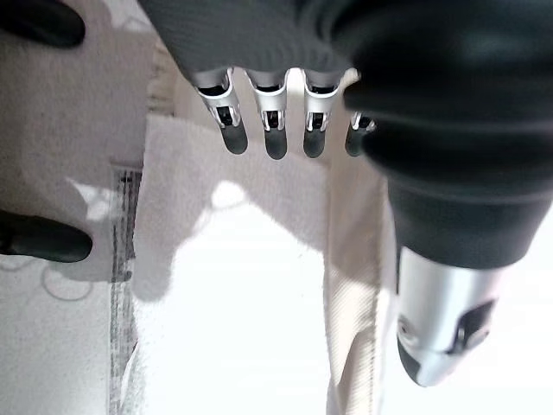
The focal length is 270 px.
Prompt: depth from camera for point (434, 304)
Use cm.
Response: 9.5 cm

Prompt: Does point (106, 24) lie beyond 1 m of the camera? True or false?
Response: False

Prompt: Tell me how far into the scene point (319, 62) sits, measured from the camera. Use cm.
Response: 8.2 cm

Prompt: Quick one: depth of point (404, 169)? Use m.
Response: 0.067 m

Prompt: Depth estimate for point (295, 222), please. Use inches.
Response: 12.8 in

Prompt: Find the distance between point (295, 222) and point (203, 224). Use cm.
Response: 13.0 cm

